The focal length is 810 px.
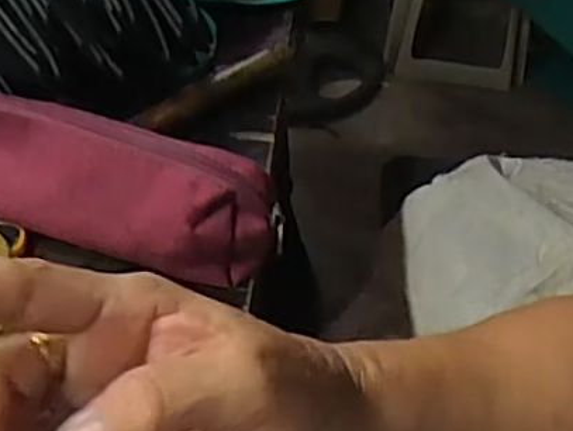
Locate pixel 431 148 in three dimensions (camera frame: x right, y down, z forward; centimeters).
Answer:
(32.2, -14.9, 178.9)

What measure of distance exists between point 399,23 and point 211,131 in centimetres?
133.1

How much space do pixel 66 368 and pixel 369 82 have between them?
1651 mm

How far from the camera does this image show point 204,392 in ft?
0.757

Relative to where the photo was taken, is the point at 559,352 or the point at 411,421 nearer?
the point at 411,421

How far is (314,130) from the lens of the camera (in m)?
1.719

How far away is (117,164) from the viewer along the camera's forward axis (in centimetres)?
44.7

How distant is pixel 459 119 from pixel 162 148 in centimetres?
146.9

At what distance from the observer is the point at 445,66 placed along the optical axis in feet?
6.232

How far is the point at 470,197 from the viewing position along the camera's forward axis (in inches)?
31.23

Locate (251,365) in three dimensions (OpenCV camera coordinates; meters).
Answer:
(-0.010, 0.044, 0.242)

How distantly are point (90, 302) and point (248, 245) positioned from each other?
8.37 inches

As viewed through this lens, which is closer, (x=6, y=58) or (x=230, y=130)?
(x=6, y=58)

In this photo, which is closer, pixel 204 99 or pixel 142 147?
pixel 142 147

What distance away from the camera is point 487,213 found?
782 millimetres

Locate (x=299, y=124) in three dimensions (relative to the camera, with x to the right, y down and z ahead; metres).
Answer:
(0.027, -0.195, 1.717)

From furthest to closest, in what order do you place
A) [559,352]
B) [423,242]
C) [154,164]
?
[423,242] > [154,164] > [559,352]

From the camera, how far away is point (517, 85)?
1.839 m

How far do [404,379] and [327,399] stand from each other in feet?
0.140

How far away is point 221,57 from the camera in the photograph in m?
0.679

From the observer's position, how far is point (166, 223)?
438 millimetres

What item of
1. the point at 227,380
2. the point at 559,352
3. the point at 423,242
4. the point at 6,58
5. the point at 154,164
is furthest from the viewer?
the point at 423,242

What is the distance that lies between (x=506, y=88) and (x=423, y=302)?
1.232 meters
